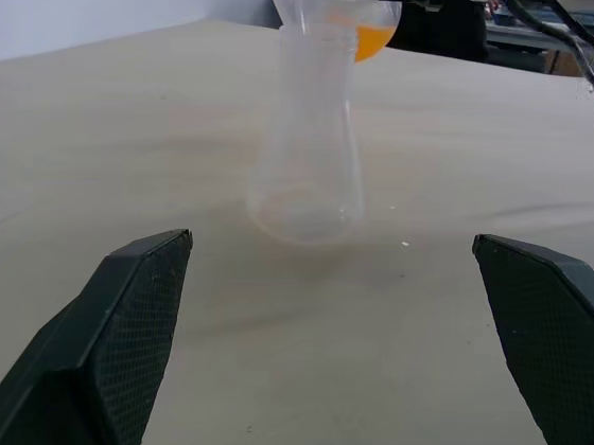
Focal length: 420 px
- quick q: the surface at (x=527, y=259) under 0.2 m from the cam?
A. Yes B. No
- A
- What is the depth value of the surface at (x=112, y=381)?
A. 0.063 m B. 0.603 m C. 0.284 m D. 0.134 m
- A
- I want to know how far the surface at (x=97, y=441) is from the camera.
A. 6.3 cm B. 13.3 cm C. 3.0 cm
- A
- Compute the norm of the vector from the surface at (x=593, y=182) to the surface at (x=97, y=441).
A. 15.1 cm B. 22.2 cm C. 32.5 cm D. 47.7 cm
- D
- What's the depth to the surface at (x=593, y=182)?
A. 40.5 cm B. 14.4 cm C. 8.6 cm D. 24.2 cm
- A
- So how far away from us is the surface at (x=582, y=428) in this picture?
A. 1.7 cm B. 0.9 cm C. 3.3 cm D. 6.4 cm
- D
